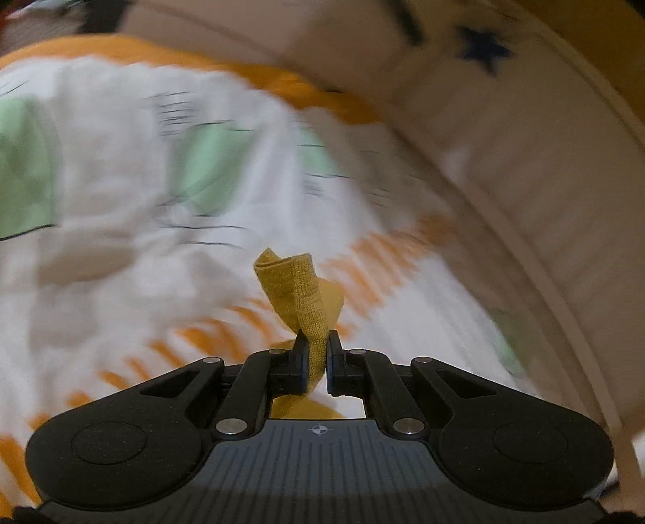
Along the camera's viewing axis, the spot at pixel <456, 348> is 0.44 m out.
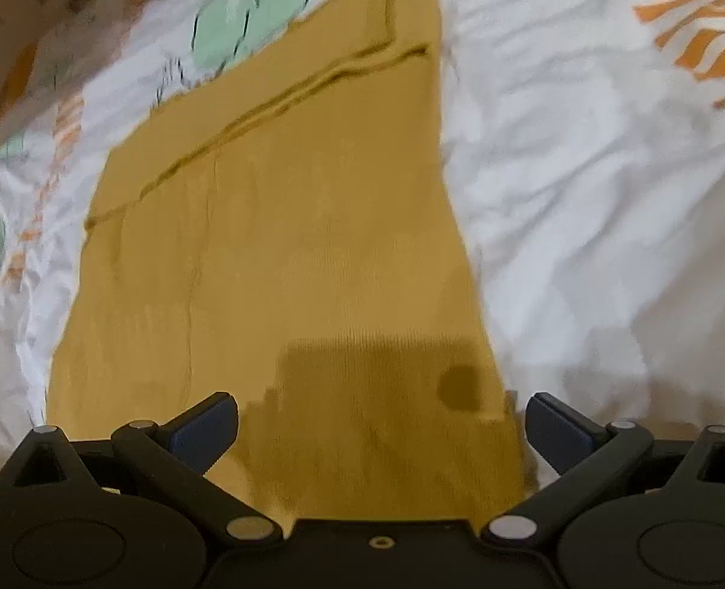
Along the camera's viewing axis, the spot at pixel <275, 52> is 0.37 m out.
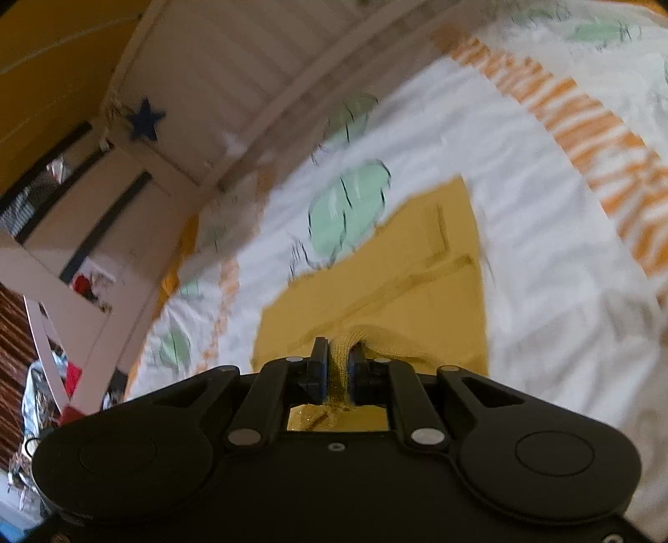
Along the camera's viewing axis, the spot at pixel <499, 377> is 0.20 m out.
